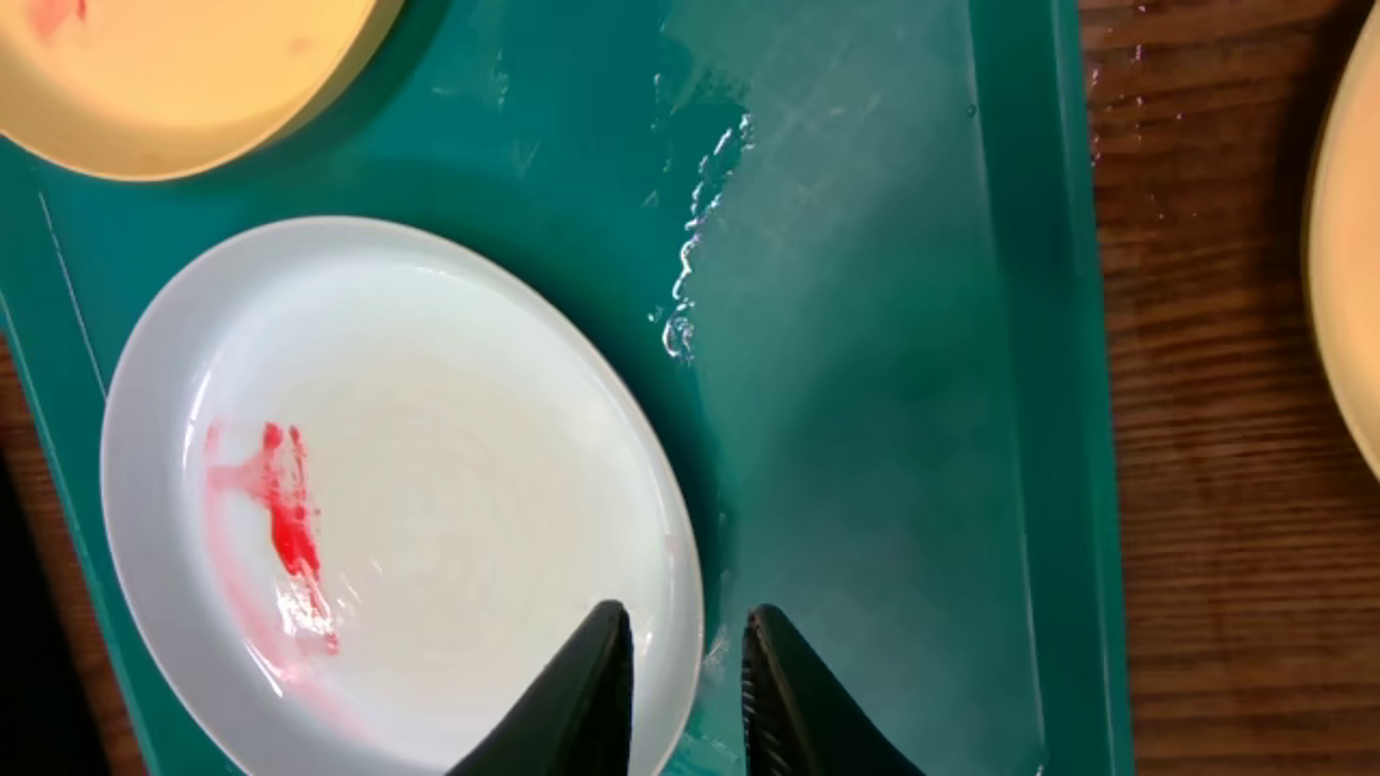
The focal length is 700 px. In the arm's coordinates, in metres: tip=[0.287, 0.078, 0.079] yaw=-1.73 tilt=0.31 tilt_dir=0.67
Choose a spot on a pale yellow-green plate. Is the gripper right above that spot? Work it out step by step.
Pale yellow-green plate: pixel (152, 85)
Spot straight below the gripper: (763, 455)
Error right in the picture ≈ -0.175 m
Error up in the picture ≈ 0.094 m
Picture right, in the arm's axes = (cos(yaw), sin(yaw)) = (cos(-1.73), sin(-1.73)) = (-0.159, -0.987)
Picture up, in the arm's axes = (-sin(yaw), cos(yaw)) = (0.987, -0.159)
Move = error right × picture right + error up × picture up = -0.175 × (-0.159, -0.987) + 0.094 × (0.987, -0.159) = (0.121, 0.158) m
Target = tip + move = (0.287, 0.078) + (0.121, 0.158) = (0.408, 0.236) m
Length of the move = √(0.121² + 0.158²) = 0.199 m
Lined up (within 0.02 m)? 0.199 ≥ 0.02, so no
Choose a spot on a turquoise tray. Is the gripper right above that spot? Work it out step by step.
Turquoise tray: pixel (773, 175)
Spot straight below the gripper: (763, 455)
Error right in the picture ≈ 0.000 m
Error up in the picture ≈ 0.068 m
Picture right, in the arm's axes = (cos(yaw), sin(yaw)) = (cos(-1.73), sin(-1.73)) = (-0.159, -0.987)
Picture up, in the arm's axes = (-sin(yaw), cos(yaw)) = (0.987, -0.159)
Move = error right × picture right + error up × picture up = 0.000 × (-0.159, -0.987) + 0.068 × (0.987, -0.159) = (0.067, -0.011) m
Target = tip + move = (0.287, 0.078) + (0.067, -0.011) = (0.354, 0.067) m
Length of the move = √(0.067² + (-0.011)²) = 0.068 m
Lined up (within 0.02 m)? 0.068 ≥ 0.02, so no
